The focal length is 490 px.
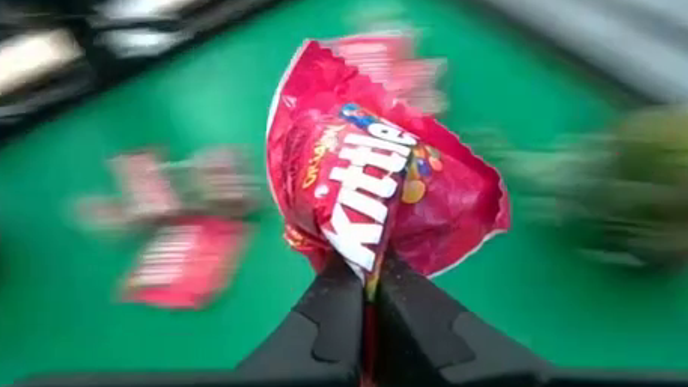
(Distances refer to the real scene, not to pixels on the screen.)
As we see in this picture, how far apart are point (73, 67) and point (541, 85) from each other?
19.04 inches

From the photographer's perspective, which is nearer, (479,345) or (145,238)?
(479,345)

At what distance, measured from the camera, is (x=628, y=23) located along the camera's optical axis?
5.240 ft

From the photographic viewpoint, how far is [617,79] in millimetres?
433

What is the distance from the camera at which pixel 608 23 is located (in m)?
1.61

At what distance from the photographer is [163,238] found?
0.39 metres

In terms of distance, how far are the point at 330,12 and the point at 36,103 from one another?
33.4 cm

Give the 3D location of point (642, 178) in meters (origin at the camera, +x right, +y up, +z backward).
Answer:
(0.158, 0.008, -0.271)

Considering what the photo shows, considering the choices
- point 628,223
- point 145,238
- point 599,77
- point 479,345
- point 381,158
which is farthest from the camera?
point 599,77

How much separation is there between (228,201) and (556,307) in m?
0.25

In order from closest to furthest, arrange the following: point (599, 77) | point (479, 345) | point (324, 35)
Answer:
point (479, 345), point (599, 77), point (324, 35)

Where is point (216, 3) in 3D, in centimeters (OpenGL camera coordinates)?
(-15.4, 22.8, -58.0)

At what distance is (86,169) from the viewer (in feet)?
1.49

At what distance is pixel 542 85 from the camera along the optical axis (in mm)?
454

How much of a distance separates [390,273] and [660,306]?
1.025 feet

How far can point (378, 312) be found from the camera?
0.09 metres

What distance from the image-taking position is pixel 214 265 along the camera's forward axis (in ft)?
1.22

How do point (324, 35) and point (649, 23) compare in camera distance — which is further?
point (649, 23)

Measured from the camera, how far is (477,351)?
2.54 inches

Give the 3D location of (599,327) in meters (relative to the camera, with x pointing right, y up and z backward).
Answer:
(0.164, -0.086, -0.325)

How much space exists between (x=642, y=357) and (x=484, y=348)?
30.7 centimetres

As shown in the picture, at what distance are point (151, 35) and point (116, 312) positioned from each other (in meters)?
0.32

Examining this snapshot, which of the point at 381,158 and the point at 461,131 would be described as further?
the point at 461,131
